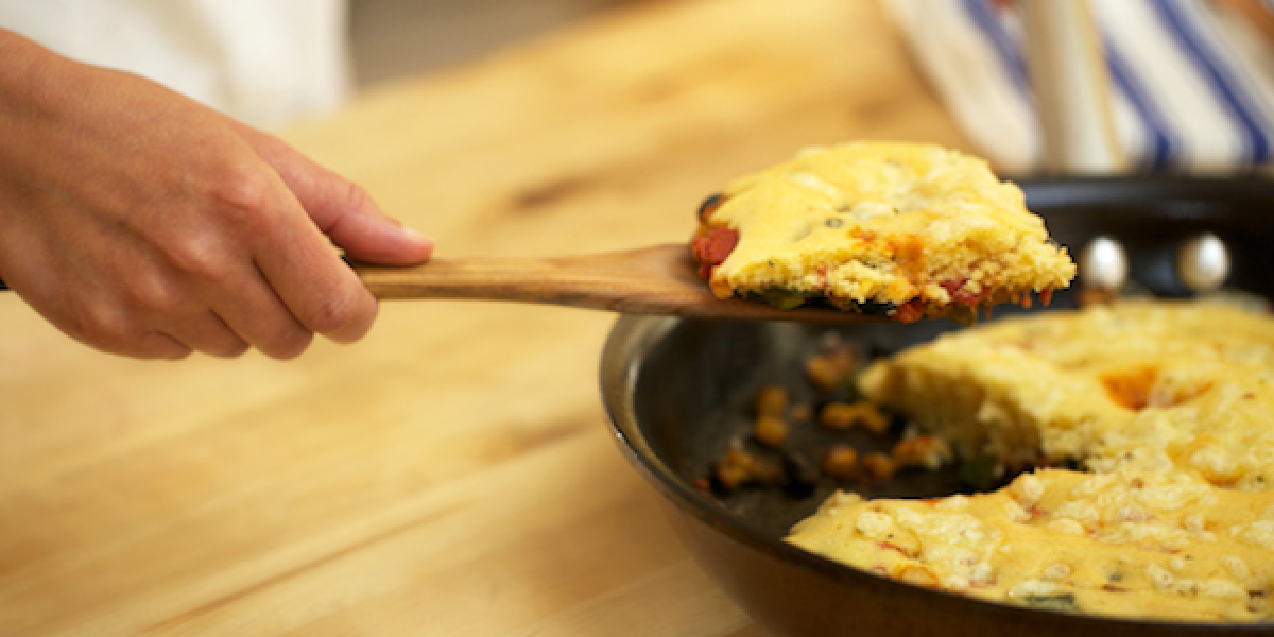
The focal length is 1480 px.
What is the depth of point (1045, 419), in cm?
49.2
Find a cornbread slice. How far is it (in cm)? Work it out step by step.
Position in the image: (880, 232)
Opposite edges: (701, 228), (1066, 253)
Span in the image = sqrt((1066 - 701)^2 + (253 - 228)^2) = 366 px
Actual span: about 11.0 cm
Distance = focal length * actual span / span in the image = 1480 * 11.0 / 366 = 44.5 cm
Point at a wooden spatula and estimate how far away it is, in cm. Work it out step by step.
Position in the image: (591, 287)
Opposite edges: (353, 266), (884, 317)
Span in the image = sqrt((884 - 353)^2 + (317 - 266)^2) = 533 px
Actual span: about 16.8 cm
Distance = focal length * actual span / span in the image = 1480 * 16.8 / 533 = 46.6 cm
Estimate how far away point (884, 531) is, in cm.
43.3
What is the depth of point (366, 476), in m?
0.545
